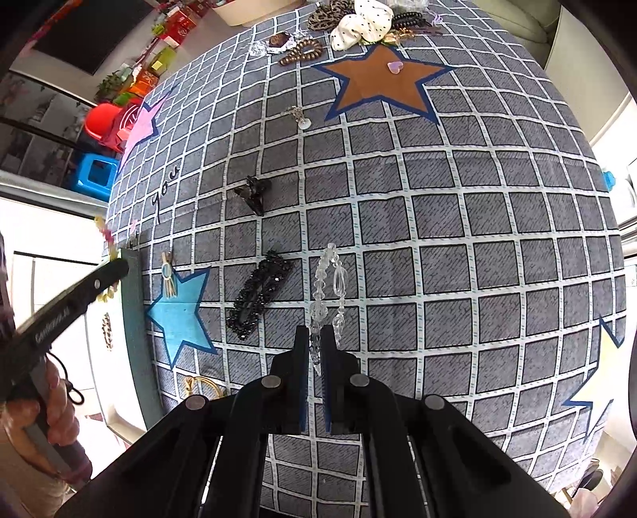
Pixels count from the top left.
<question>Is the separation between pixel <343, 303> and the camera under 39 cm? Format: JSON</question>
<answer>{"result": true}</answer>
<question>Determine the additional camera distance of pixel <294, 262> over pixel <443, 346>. Answer in centimeters. A rough figure will do. Format: JSON</question>
<answer>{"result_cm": 5}</answer>
<question>Based on this photo, what's the distance between pixel <184, 237> and pixel <350, 181>? Answer in centimeters. A rough figure will do. Format: JSON</question>
<answer>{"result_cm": 19}</answer>
